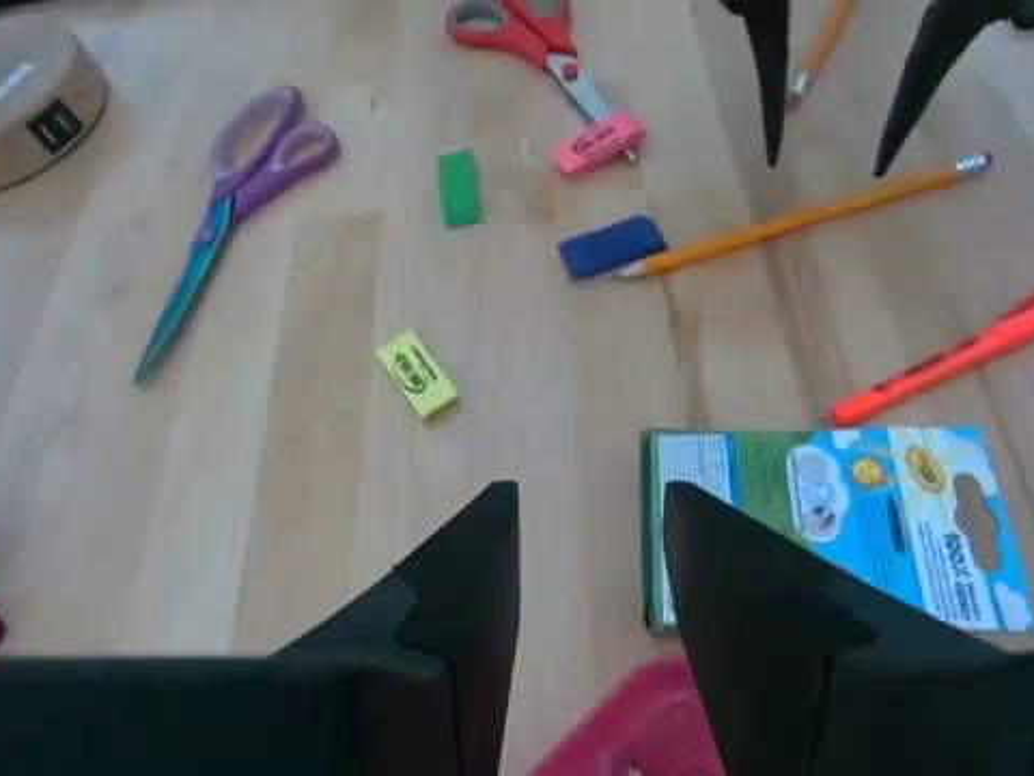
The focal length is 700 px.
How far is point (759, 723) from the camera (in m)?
0.073
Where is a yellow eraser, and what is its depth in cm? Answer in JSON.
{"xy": [408, 363], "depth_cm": 31.5}
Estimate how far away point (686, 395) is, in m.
0.294
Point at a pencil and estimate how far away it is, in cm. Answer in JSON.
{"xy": [972, 164], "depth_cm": 32.9}
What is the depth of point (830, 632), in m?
0.061
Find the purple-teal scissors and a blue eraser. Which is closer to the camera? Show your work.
Purple-teal scissors: at (298, 151), depth: about 40.6 cm
Blue eraser: at (599, 251), depth: about 33.2 cm
Depths: 33.2 < 40.6
Closer to the camera: blue eraser
